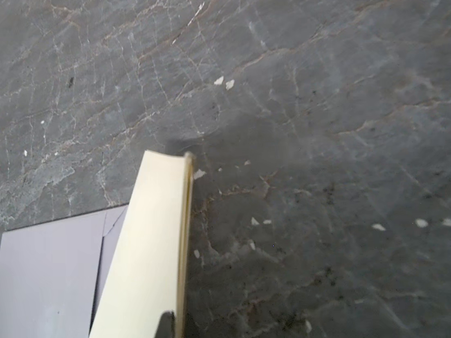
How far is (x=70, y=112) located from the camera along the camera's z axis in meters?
0.194

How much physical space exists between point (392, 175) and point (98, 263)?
149 millimetres

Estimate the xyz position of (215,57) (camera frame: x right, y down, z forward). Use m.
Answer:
(-0.007, -0.063, 0.168)

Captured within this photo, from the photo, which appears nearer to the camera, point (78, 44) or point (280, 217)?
point (280, 217)

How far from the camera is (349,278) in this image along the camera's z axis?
0.116m

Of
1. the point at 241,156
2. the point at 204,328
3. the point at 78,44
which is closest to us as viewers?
the point at 204,328

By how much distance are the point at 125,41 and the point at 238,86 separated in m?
0.104

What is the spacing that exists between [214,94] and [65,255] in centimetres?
12.9

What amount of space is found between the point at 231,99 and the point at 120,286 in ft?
0.360

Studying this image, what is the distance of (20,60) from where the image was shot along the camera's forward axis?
24.0 centimetres

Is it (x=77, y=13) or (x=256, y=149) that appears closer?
(x=256, y=149)

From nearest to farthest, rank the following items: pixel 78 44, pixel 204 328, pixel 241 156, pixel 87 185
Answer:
pixel 204 328 < pixel 241 156 < pixel 87 185 < pixel 78 44

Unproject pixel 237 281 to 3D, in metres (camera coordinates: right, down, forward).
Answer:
(0.004, 0.047, 0.126)

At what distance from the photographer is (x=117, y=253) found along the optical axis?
0.455 ft

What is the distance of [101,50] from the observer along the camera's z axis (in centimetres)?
20.4

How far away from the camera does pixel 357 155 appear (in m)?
0.130

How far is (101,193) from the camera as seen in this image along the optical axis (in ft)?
0.533

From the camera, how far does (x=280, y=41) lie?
15.9 centimetres

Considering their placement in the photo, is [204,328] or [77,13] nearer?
[204,328]

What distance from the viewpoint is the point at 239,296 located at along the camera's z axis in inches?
4.89

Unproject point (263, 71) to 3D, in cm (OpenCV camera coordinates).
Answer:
(1.9, -5.0, 15.6)

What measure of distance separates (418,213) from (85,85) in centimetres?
21.1

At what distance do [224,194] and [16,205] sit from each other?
160 mm
